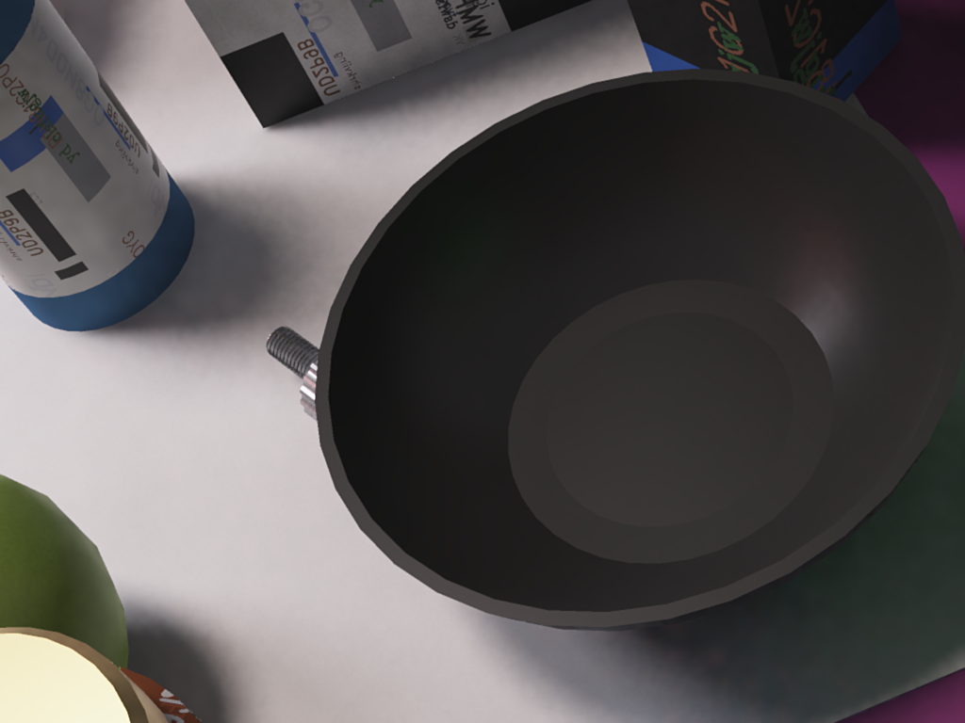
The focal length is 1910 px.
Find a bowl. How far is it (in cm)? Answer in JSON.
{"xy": [643, 349], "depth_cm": 41.6}
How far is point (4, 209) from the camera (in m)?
0.44
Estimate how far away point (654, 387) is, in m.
0.41
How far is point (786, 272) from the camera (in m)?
0.41
